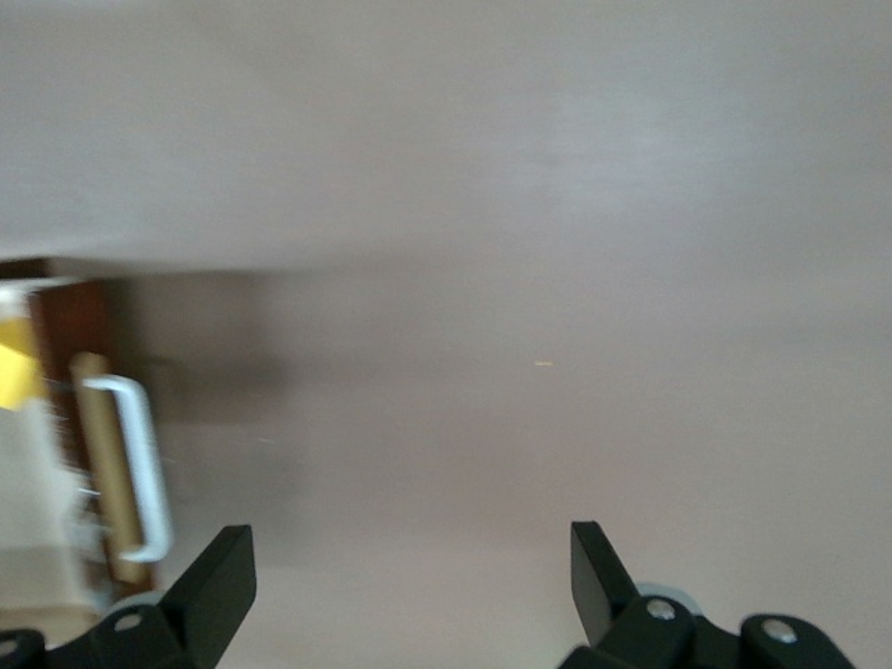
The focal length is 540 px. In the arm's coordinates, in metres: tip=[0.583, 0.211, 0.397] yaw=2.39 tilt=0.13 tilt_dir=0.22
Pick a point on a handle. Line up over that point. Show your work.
Handle: at (138, 462)
Spot straight below the gripper: (464, 307)
Offset right in the image ≈ -0.267 m
Offset up in the image ≈ -0.106 m
Image right, in the arm's axes = (cos(yaw), sin(yaw)) = (cos(2.39), sin(2.39)) = (-0.731, 0.683)
Image up, in the arm's axes = (-sin(yaw), cos(yaw)) = (-0.683, -0.731)
Move = offset right × image right + offset up × image up = -0.267 × (-0.731, 0.683) + (-0.106) × (-0.683, -0.731) = (0.268, -0.105) m
Goal = tip + move = (0.583, 0.211) + (0.268, -0.105) = (0.851, 0.106) m
Distance to move = √(0.268² + (-0.105)²) = 0.288 m
Lined up already (within 0.02 m)? 0.288 ≥ 0.02, so no
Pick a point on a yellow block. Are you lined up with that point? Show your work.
Yellow block: at (18, 364)
Spot straight below the gripper: (464, 307)
Offset right in the image ≈ -0.338 m
Offset up in the image ≈ -0.016 m
Image right, in the arm's axes = (cos(yaw), sin(yaw)) = (cos(2.39), sin(2.39)) = (-0.731, 0.683)
Image up, in the arm's axes = (-sin(yaw), cos(yaw)) = (-0.683, -0.731)
Move = offset right × image right + offset up × image up = -0.338 × (-0.731, 0.683) + (-0.016) × (-0.683, -0.731) = (0.258, -0.219) m
Goal = tip + move = (0.583, 0.211) + (0.258, -0.219) = (0.841, -0.008) m
Distance to move = √(0.258² + (-0.219)²) = 0.338 m
Lined up (within 0.02 m)? 0.338 ≥ 0.02, so no
